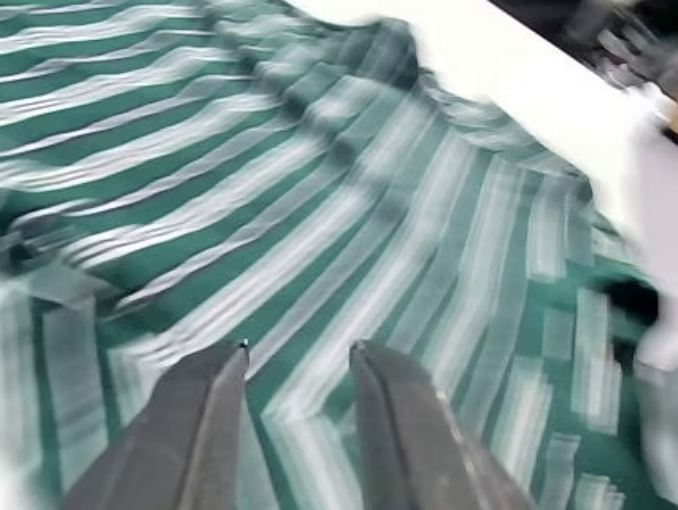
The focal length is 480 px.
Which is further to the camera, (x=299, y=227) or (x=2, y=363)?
(x=299, y=227)

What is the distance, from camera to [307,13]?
43.7 cm

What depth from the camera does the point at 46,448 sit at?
4.71 inches

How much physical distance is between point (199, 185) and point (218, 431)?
18.0 cm

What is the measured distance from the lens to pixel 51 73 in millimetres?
240

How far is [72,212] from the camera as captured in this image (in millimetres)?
178

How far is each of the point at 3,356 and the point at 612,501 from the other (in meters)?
0.232

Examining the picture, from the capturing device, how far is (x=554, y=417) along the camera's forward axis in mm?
220

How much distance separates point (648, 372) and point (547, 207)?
0.143 m

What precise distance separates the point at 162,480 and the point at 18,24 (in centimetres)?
29.7

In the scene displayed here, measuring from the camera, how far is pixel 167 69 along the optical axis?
0.294 meters

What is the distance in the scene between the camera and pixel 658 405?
0.857 feet

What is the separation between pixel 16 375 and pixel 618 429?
0.828 ft

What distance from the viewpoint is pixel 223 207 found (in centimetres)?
22.5

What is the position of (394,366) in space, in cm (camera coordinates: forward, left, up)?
(7.9, -0.9, -1.8)

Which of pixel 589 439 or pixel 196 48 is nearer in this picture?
pixel 589 439

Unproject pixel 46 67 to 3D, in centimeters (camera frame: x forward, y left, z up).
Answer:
(24.2, 15.0, 9.6)

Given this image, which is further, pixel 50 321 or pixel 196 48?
pixel 196 48

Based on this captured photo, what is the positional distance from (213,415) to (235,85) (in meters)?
0.286

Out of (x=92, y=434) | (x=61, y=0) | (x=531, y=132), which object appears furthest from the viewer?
(x=531, y=132)

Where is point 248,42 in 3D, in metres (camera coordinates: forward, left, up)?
(0.361, 0.067, 0.153)

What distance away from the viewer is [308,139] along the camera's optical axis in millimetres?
306

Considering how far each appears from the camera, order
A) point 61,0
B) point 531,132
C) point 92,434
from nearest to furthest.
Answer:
point 92,434 < point 61,0 < point 531,132
